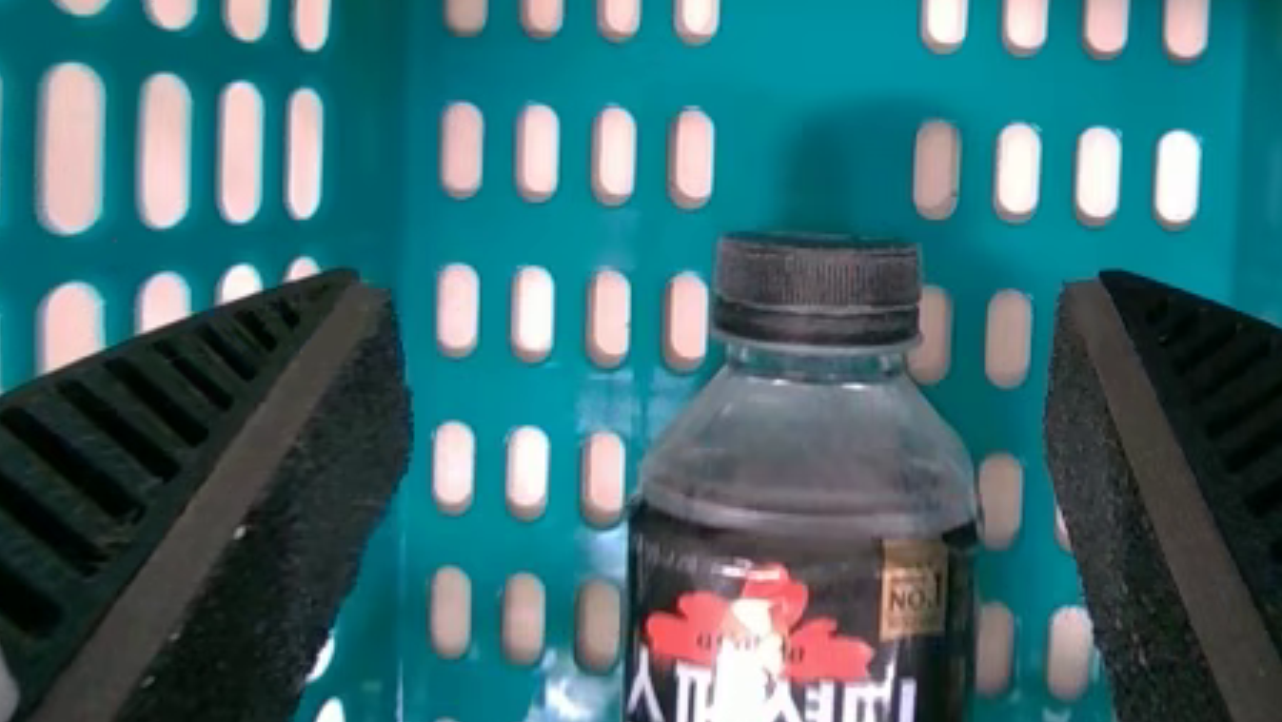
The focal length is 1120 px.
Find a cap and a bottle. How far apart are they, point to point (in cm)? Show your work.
Cap: pixel (786, 289), depth ≈ 19.9 cm
Bottle: pixel (798, 646), depth ≈ 18.6 cm
Difference in the image plane ≈ 5.9 cm
Depth difference = 19.9 - 18.6 = 1.3 cm
Straight-line distance = √(difference in the image plane² + depth difference²) = √(5.9² + 1.3²) = 6.0 cm
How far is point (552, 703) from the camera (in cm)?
26.2
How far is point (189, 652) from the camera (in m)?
0.074
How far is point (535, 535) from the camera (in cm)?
26.0
